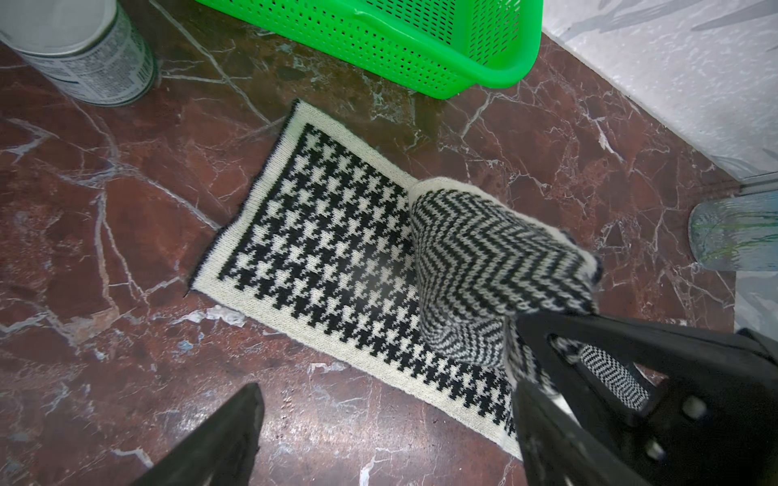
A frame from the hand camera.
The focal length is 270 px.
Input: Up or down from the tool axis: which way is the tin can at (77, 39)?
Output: up
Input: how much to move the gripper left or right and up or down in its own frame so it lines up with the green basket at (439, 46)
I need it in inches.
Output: 1.7 right / 4.8 up
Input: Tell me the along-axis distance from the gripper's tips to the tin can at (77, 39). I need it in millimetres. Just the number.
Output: 148
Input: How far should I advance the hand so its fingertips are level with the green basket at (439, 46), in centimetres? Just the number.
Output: 20.6
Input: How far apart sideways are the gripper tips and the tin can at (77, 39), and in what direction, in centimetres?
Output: 19.8 left
